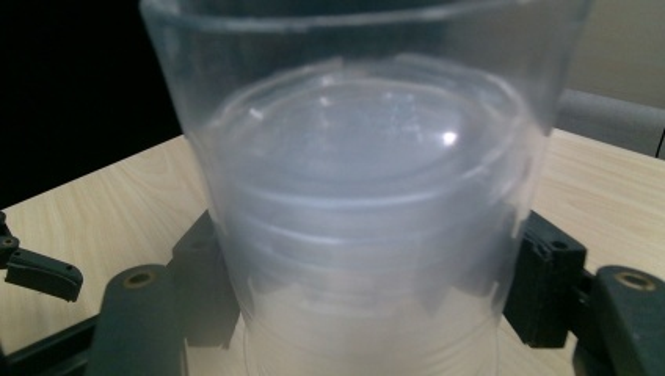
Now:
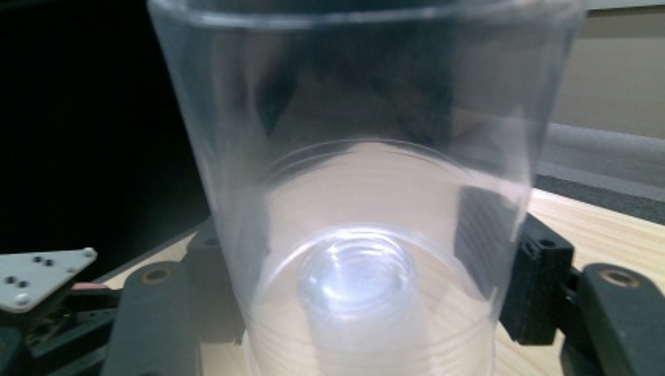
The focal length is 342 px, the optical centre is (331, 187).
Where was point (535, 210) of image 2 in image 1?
[547, 148]
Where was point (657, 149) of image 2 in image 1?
[635, 116]
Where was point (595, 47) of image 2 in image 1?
[595, 0]
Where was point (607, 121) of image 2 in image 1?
[593, 83]
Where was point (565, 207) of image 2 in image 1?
[581, 146]
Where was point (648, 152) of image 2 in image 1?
[626, 118]
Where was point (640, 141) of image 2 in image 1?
[620, 107]
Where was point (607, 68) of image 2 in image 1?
[604, 24]
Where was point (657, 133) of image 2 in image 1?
[640, 99]
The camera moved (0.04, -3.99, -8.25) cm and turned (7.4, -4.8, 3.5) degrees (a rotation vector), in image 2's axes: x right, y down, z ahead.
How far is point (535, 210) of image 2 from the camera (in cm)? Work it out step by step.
In image 1: (547, 148)
Lens distortion: small
Without the rotation = (547, 148) rotated by (-7.4, 4.8, -3.5) degrees = (586, 177)
Shift in x = 586 − 535 = 51 px
Pixels from centre = 586 − 331 = 255 px
Depth = (focal length × move right − pixels from centre × move ahead) / shift = (342 × 0.04 − 255 × (-8.25)) / 51 = (13.68 − (-2103.75)) / 51 = 2117.43 / 51 = 41.5 cm
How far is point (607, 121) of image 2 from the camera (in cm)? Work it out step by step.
In image 1: (593, 83)
Lens distortion: small
Without the rotation = (593, 83) rotated by (-7.4, 4.8, -3.5) degrees = (625, 107)
Shift in x = 625 − 607 = 18 px
Pixels from centre = 625 − 331 = 294 px
Depth = (focal length × move right − pixels from centre × move ahead) / shift = (342 × 0.04 − 294 × (-8.25)) / 18 = (13.68 − (-2425.5)) / 18 = 2439.18 / 18 = 135.5 cm
